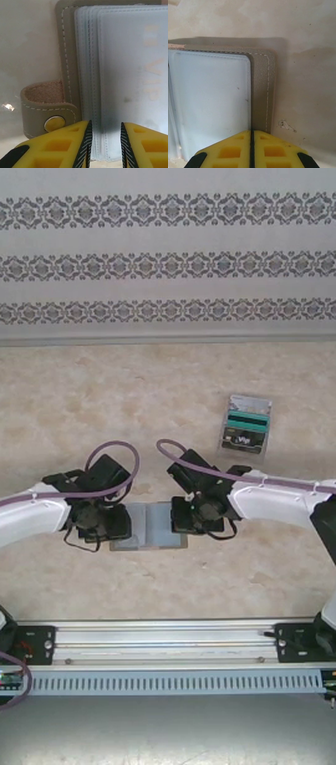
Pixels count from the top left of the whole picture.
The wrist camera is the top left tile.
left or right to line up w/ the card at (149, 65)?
Right
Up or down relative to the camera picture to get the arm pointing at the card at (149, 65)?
Up
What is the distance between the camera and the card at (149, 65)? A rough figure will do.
4 in
